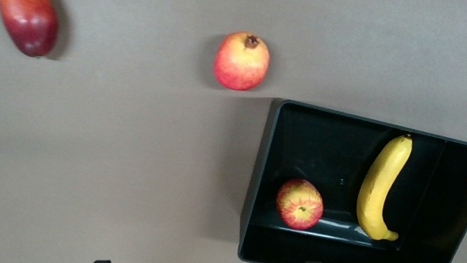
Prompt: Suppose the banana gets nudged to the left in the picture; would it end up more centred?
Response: Yes.

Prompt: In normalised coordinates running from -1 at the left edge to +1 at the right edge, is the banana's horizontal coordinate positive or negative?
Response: Positive.

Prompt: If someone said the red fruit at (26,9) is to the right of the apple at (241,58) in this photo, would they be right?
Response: No.

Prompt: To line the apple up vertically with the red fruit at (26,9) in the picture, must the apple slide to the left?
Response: Yes.

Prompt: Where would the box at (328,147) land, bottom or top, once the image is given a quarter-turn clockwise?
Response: Bottom.

